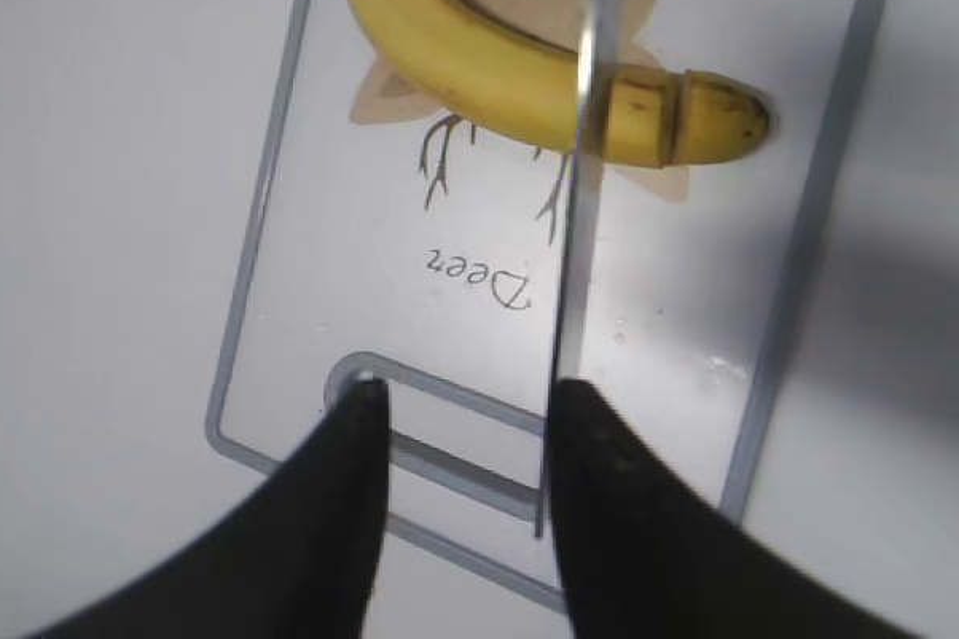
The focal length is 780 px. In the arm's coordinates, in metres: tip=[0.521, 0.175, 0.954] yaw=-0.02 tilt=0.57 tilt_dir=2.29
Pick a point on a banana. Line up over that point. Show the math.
Banana: pixel (510, 82)
Where the gripper would land: (656, 344)
Gap right in the image ≈ -0.042 m
Gap up in the image ≈ 0.090 m
Image right, in the arm's axes = (cos(yaw), sin(yaw)) = (cos(-0.02), sin(-0.02)) = (1.000, -0.020)
Image up, in the arm's axes = (-sin(yaw), cos(yaw)) = (0.020, 1.000)
Move = gap right * image right + gap up * image up = -0.042 * (1.000, -0.020) + 0.090 * (0.020, 1.000) = (-0.040, 0.091) m
New position = tip + move = (0.521, 0.175) + (-0.040, 0.091) = (0.481, 0.266) m
Length of the move = sqrt((-0.040)^2 + 0.091^2) = 0.099 m
Lined up before moving (within 0.02 m)? 0.099 >= 0.02, so no
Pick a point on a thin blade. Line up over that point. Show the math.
Thin blade: pixel (599, 40)
Where the gripper would land: (656, 344)
Gap right in the image ≈ -0.018 m
Gap up in the image ≈ 0.111 m
Image right, in the arm's axes = (cos(yaw), sin(yaw)) = (cos(-0.02), sin(-0.02)) = (1.000, -0.020)
Image up, in the arm's axes = (-sin(yaw), cos(yaw)) = (0.020, 1.000)
Move = gap right * image right + gap up * image up = -0.018 * (1.000, -0.020) + 0.111 * (0.020, 1.000) = (-0.016, 0.111) m
New position = tip + move = (0.521, 0.175) + (-0.016, 0.111) = (0.505, 0.286) m
Length of the move = sqrt((-0.016)^2 + 0.111^2) = 0.112 m
Lined up before moving (within 0.02 m)? 0.112 >= 0.02, so no
